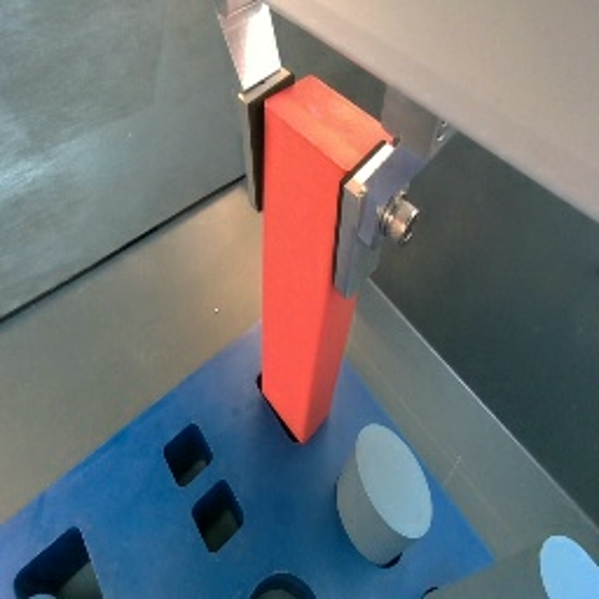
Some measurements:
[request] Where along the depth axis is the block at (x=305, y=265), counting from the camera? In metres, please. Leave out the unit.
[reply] 0.14
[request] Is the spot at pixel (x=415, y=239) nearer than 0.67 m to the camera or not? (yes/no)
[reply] Yes
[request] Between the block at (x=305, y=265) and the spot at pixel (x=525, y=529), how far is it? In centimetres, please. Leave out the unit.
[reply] 25
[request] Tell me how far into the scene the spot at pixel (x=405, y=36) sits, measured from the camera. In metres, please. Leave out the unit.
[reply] 0.07
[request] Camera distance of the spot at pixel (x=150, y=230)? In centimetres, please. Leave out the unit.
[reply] 36
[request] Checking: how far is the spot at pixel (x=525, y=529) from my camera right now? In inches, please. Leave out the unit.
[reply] 10
